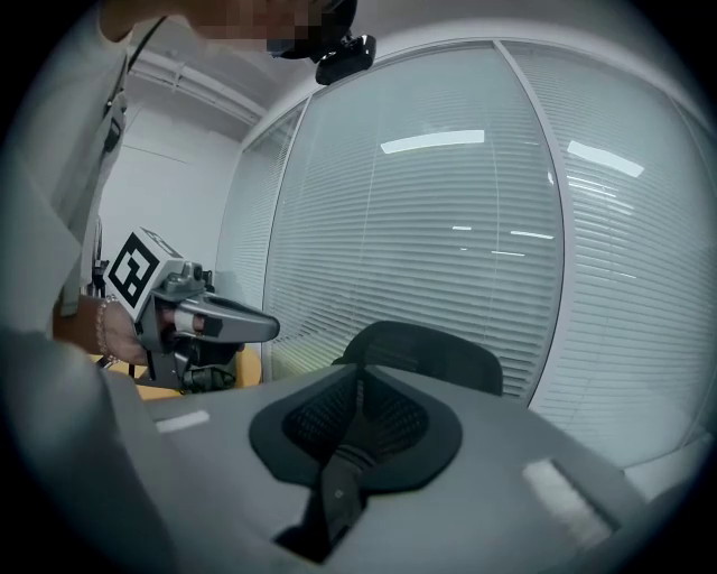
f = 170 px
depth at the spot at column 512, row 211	30 centimeters
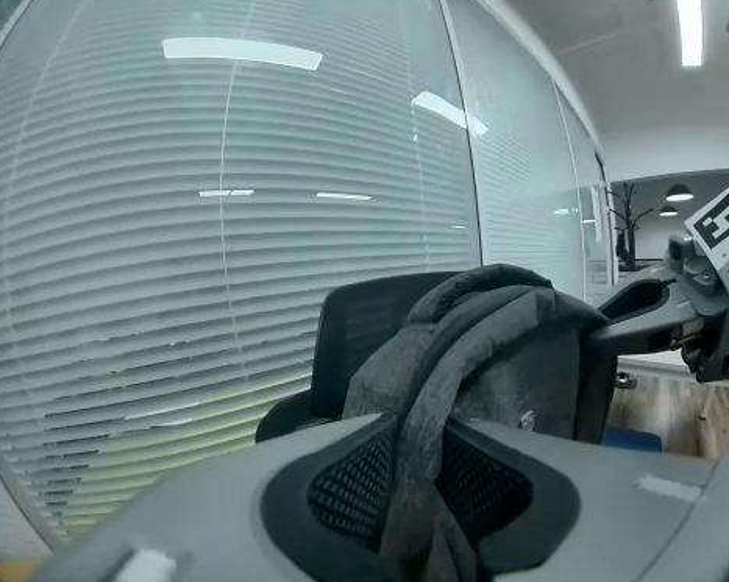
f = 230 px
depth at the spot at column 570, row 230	92 centimeters
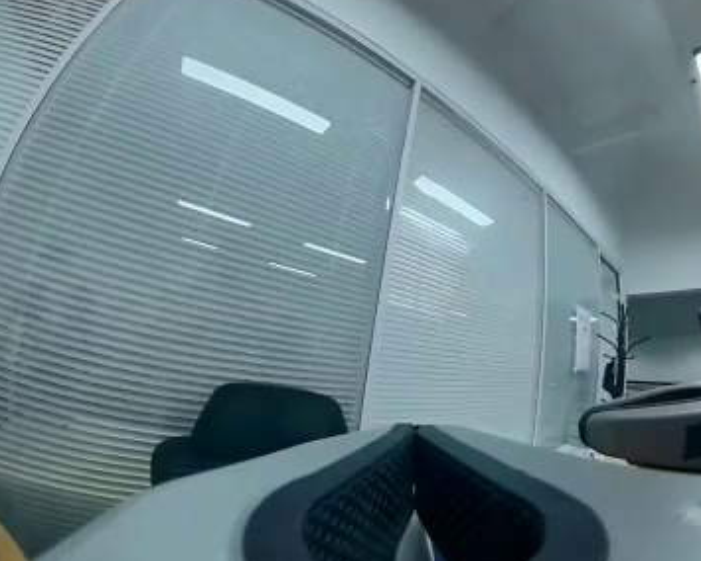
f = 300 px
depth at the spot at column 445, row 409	102 centimeters
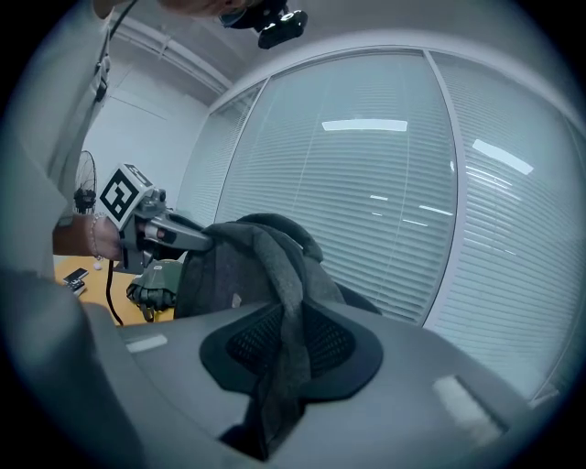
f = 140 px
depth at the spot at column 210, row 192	88 centimeters
